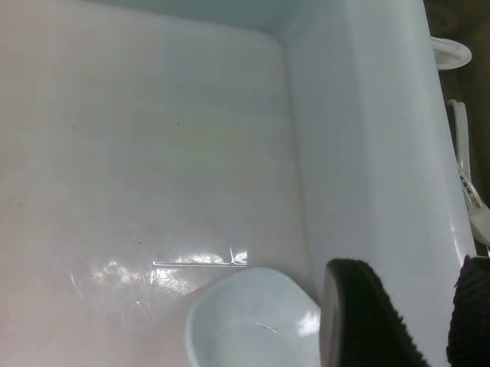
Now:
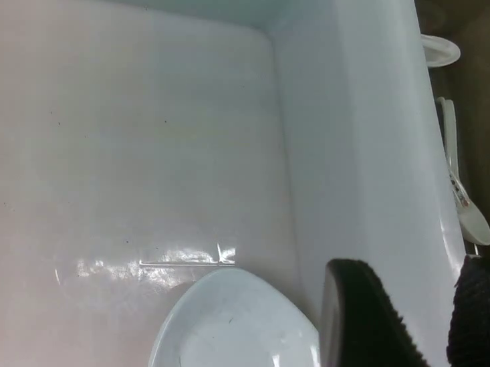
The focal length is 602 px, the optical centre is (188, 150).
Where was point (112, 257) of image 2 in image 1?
[125, 258]
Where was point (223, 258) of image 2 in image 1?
[235, 259]
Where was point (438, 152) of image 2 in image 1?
[448, 154]
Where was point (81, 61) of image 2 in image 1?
[94, 66]
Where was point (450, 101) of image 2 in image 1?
[462, 104]
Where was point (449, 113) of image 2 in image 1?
[461, 116]
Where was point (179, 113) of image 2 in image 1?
[191, 116]
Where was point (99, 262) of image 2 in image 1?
[112, 262]
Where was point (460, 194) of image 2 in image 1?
[472, 196]
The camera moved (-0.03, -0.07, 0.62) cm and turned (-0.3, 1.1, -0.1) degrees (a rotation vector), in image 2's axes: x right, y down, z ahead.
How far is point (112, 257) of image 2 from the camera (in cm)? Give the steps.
Same point in image 1: (125, 258)
Lens distortion: small
With the camera's turn undone = (125, 258) rotated by (0.3, -1.1, 0.1) degrees = (113, 255)
Disparity in y = 255 - 257 = -2 px, too small to triangulate
Estimated depth ≈ 43.6 cm
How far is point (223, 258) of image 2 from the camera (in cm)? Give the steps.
Same point in image 1: (235, 259)
Lens distortion: small
With the camera's turn undone = (235, 259) rotated by (0.3, -1.1, 0.1) degrees = (223, 256)
Disparity in y = 256 - 258 = -2 px, too small to triangulate
Estimated depth ≈ 46.9 cm
